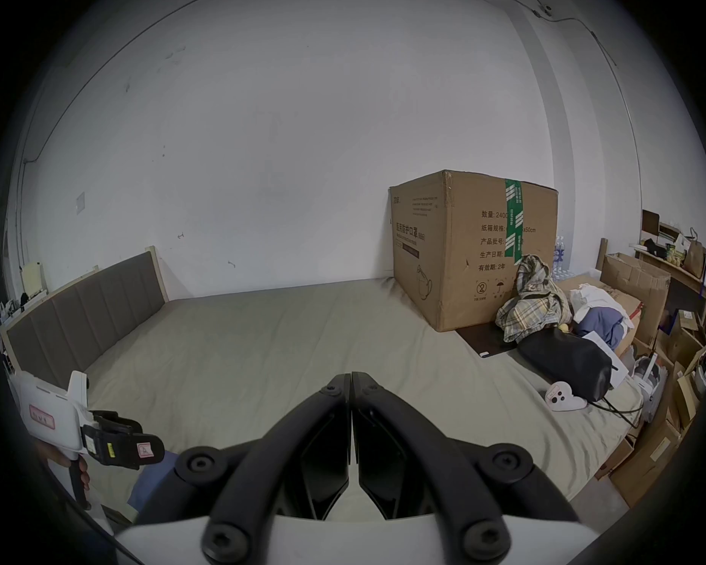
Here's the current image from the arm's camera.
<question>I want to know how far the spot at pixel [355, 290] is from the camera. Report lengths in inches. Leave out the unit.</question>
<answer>41.2</answer>
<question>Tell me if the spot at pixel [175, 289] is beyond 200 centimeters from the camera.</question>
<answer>No.</answer>
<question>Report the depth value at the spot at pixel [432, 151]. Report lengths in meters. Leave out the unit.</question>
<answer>1.005</answer>
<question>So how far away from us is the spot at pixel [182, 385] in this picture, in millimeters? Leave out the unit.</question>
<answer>444</answer>
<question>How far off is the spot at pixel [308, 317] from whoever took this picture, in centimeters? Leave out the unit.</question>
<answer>80.9</answer>
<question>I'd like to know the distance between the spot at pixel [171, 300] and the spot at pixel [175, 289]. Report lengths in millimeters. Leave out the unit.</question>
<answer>81</answer>
